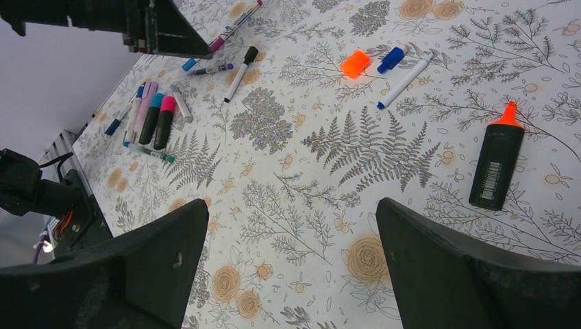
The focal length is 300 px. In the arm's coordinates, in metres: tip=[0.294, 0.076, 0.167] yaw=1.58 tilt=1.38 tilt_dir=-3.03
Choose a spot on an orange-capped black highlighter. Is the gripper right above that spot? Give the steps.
Orange-capped black highlighter: pixel (505, 131)
Spot straight below the gripper: (376, 258)
Offset right in the image: about 0.127 m
Offset up in the image: about 0.091 m
Image right, in the arm's axes = (cos(yaw), sin(yaw)) = (cos(1.58), sin(1.58)) = (-0.009, 1.000)
Image up, in the arm's axes = (-sin(yaw), cos(yaw)) = (-1.000, -0.009)
Move = offset right * image right + offset up * image up = 0.127 * (-0.009, 1.000) + 0.091 * (-1.000, -0.009) = (-0.092, 0.126) m
New position = tip + move = (0.294, 0.076) + (-0.092, 0.126) = (0.202, 0.202) m
Length of the move = sqrt((-0.092)^2 + 0.126^2) = 0.156 m
Lined up (within 0.02 m)? 0.156 >= 0.02, so no
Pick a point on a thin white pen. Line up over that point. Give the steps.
Thin white pen: pixel (420, 66)
Spot straight below the gripper: (376, 258)
Offset right in the image: about 0.077 m
Offset up in the image: about 0.198 m
Image right, in the arm's axes = (cos(yaw), sin(yaw)) = (cos(1.58), sin(1.58)) = (-0.009, 1.000)
Image up, in the arm's axes = (-sin(yaw), cos(yaw)) = (-1.000, -0.009)
Move = offset right * image right + offset up * image up = 0.077 * (-0.009, 1.000) + 0.198 * (-1.000, -0.009) = (-0.199, 0.075) m
New position = tip + move = (0.294, 0.076) + (-0.199, 0.075) = (0.095, 0.151) m
Length of the move = sqrt((-0.199)^2 + 0.075^2) = 0.213 m
Already lined up (within 0.02 m)? 0.213 >= 0.02, so no
